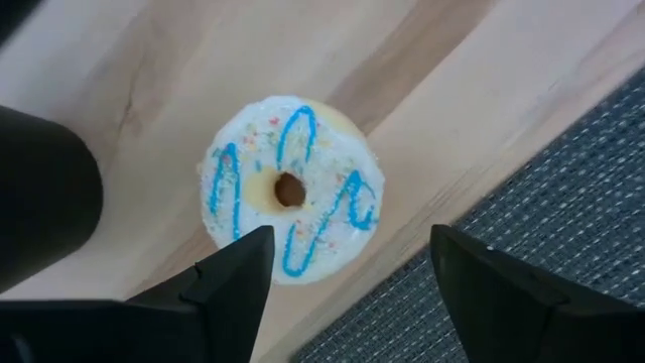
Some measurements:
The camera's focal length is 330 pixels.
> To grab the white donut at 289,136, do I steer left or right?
Left.
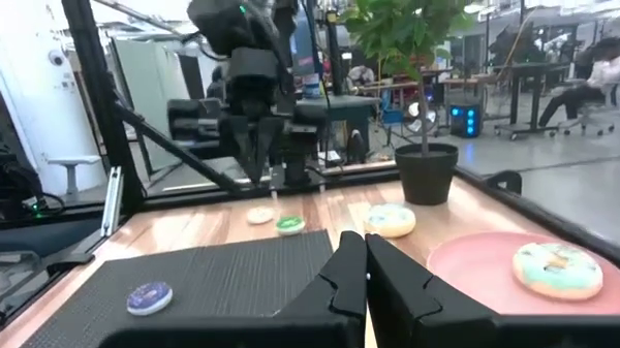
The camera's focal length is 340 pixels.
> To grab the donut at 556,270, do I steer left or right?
Right.
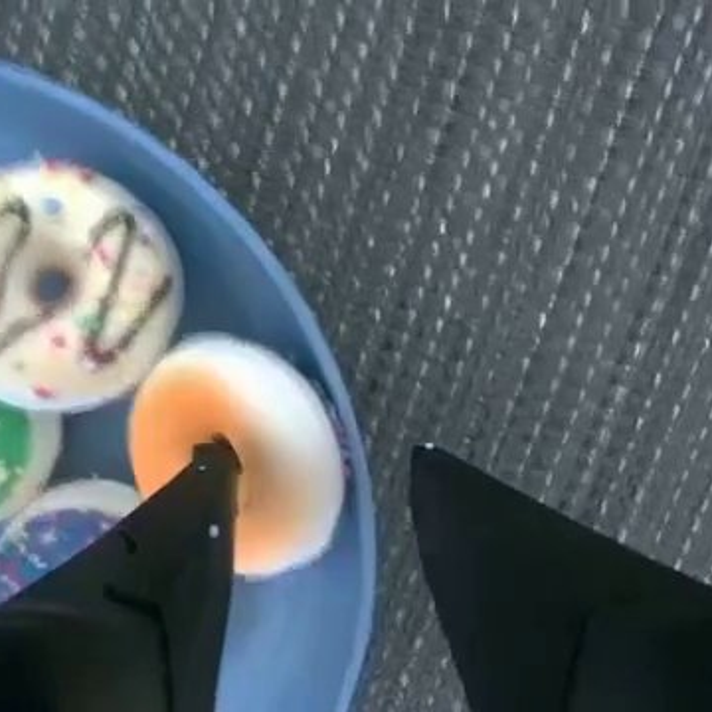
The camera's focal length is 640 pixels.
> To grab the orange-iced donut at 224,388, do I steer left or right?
Left.
